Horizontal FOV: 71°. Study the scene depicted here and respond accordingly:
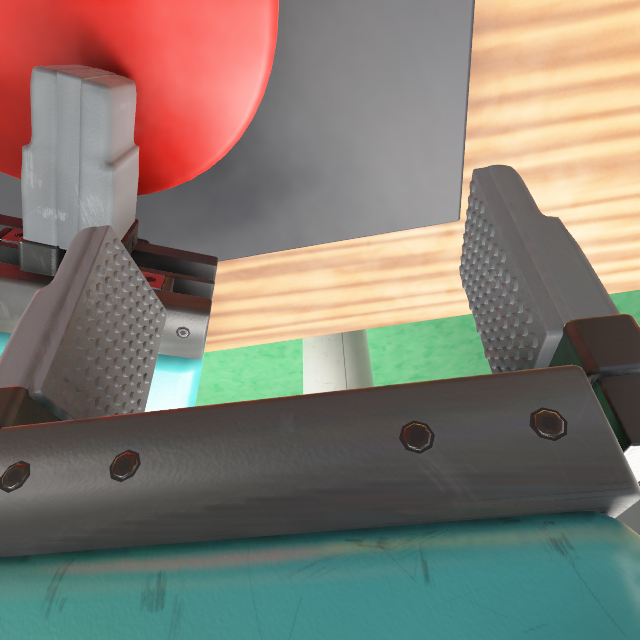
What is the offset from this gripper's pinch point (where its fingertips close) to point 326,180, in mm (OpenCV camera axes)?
(10, -59, 122)

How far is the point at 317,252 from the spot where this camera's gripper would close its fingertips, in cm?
25.9

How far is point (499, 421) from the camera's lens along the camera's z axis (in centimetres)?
6.2

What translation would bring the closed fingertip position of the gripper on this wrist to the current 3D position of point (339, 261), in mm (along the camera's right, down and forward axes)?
(24, -32, 265)

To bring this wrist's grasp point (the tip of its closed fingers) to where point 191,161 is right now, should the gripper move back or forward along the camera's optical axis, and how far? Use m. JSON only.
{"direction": "forward", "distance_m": 0.050}

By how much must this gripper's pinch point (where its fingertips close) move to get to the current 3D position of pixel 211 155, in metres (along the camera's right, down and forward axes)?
(-0.037, -0.046, 0.049)

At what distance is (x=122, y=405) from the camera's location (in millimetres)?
114

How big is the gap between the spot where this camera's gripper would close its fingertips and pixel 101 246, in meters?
0.052

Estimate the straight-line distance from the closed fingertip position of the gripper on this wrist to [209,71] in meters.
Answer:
0.077

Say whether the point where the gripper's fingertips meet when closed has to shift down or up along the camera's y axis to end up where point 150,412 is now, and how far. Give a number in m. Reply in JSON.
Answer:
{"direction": "down", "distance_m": 0.035}

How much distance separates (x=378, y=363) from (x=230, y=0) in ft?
5.941

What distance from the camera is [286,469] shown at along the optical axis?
0.204ft

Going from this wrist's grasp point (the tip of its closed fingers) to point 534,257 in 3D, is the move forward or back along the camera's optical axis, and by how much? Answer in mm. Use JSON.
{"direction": "back", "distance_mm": 42}

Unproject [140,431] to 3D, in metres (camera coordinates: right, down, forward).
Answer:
(-0.028, 0.017, 0.070)

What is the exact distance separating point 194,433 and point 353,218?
0.732ft

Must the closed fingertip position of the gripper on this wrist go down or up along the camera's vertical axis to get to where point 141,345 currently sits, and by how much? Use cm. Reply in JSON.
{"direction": "down", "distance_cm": 2.8}

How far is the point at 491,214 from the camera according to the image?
0.100 m

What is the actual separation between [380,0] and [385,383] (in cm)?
191.4

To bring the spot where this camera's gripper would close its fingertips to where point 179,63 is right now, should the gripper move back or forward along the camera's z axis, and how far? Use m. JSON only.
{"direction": "forward", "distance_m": 0.022}

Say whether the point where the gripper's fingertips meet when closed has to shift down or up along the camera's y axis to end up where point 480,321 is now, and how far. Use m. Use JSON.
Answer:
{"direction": "down", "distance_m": 0.021}
